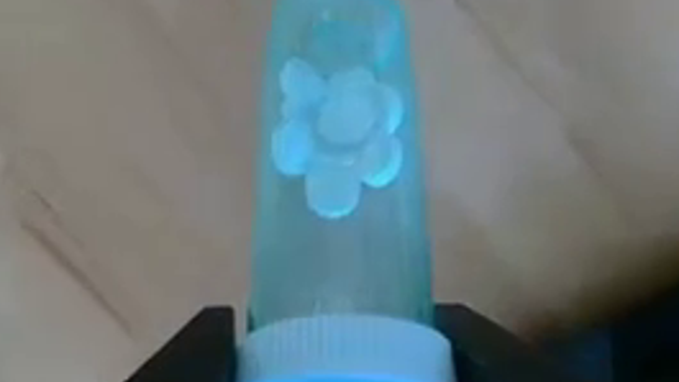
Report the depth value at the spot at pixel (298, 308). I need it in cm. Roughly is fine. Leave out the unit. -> 9
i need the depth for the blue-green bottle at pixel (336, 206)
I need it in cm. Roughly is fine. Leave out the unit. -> 10
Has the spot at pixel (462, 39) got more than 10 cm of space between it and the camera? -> Yes
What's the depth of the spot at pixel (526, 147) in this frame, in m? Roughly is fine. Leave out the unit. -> 0.30
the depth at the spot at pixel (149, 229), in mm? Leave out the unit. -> 338
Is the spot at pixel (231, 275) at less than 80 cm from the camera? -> Yes
